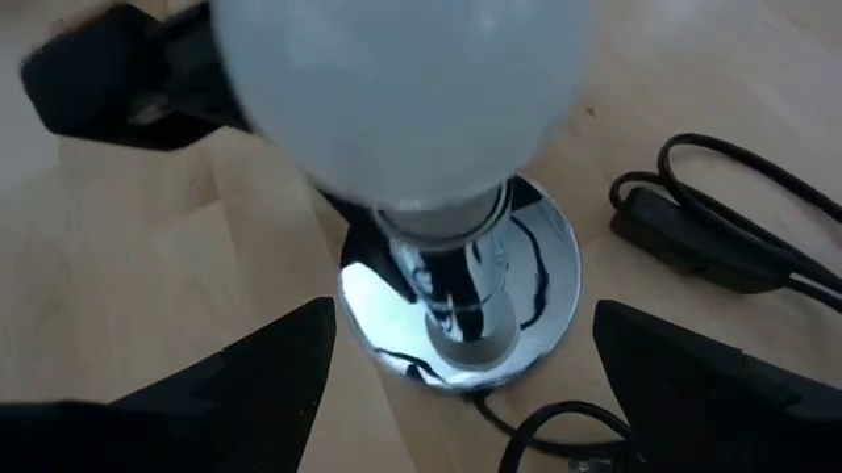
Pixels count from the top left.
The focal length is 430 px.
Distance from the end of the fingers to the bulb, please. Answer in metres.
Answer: about 0.068m
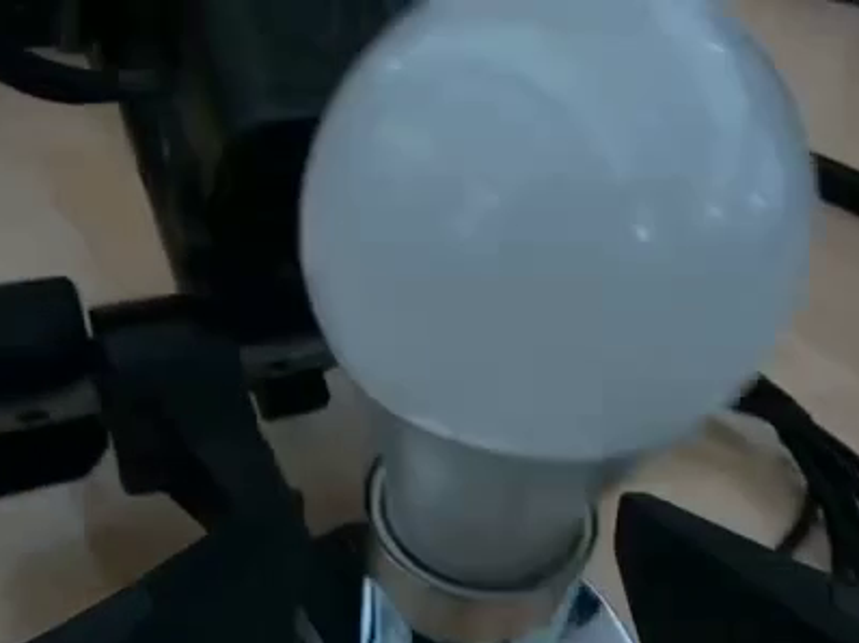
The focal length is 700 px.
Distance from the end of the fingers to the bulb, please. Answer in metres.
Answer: about 0.057m
